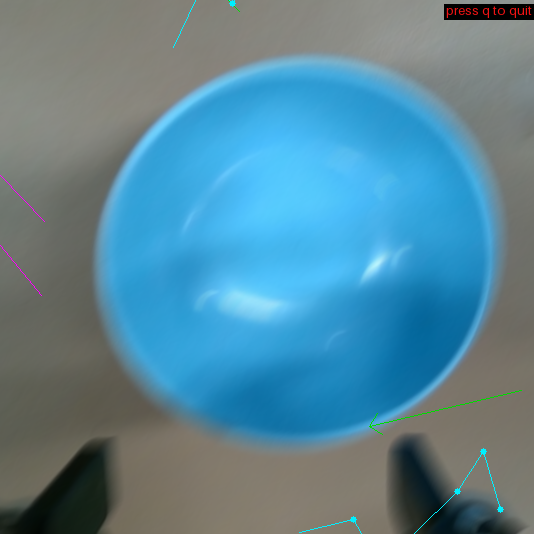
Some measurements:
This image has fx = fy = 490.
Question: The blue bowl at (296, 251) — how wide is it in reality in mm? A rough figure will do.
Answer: Somewhere near 132 millimetres.

